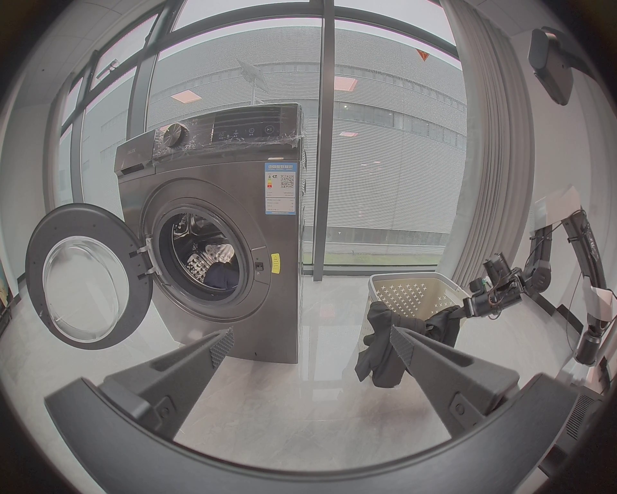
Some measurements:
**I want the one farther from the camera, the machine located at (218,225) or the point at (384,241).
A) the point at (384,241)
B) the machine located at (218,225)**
A

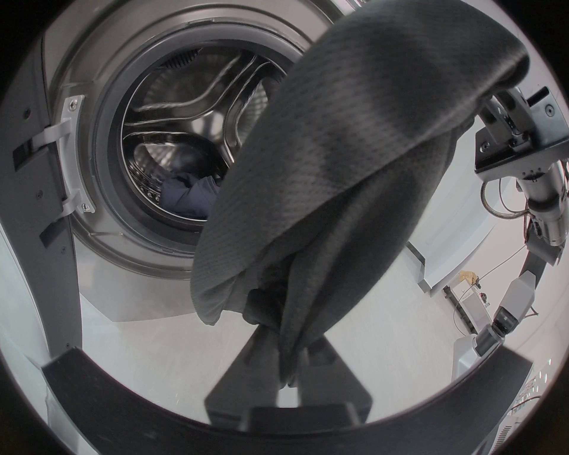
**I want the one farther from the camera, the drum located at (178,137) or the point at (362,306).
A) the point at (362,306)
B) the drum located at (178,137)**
A

